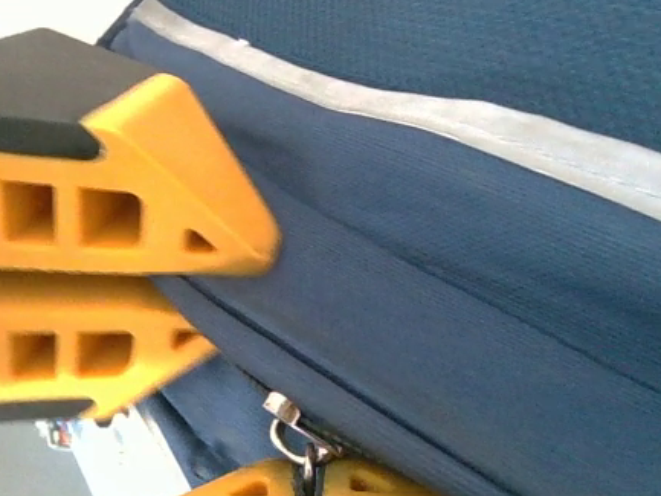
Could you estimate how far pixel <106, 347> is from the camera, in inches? 3.7
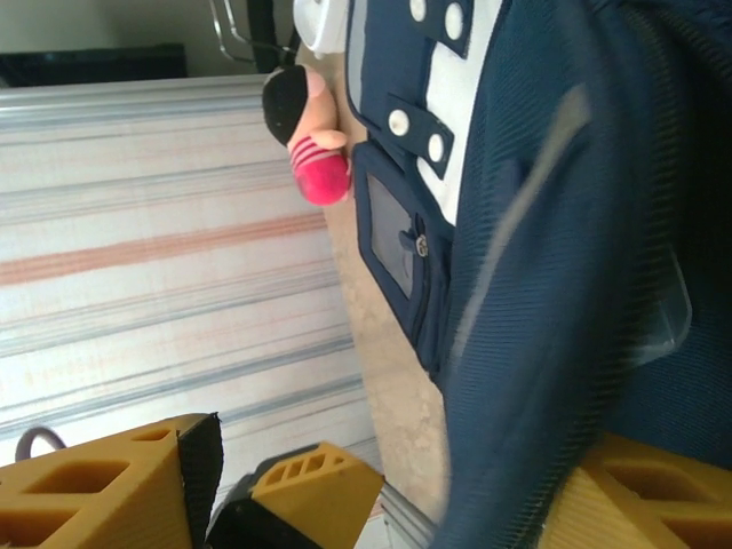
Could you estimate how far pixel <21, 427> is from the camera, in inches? 25.0
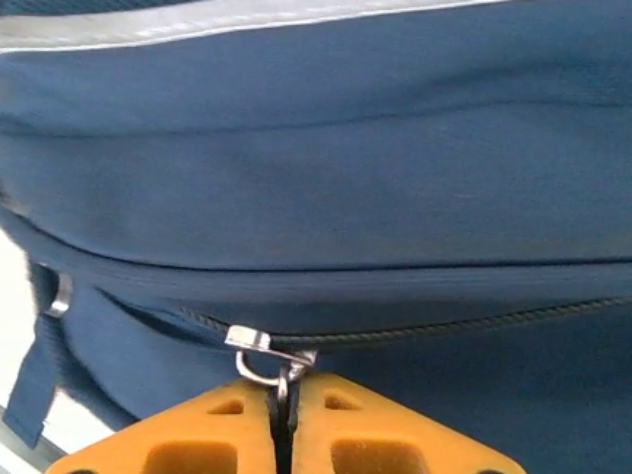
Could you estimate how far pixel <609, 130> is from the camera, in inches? 4.4
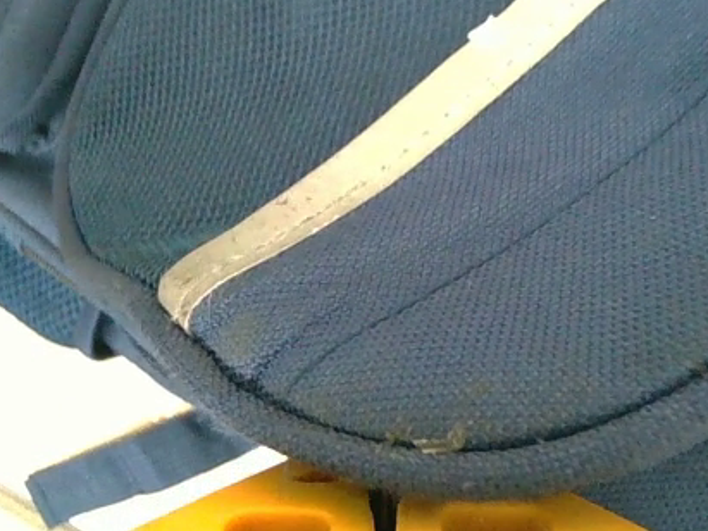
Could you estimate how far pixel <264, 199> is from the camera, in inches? 5.6
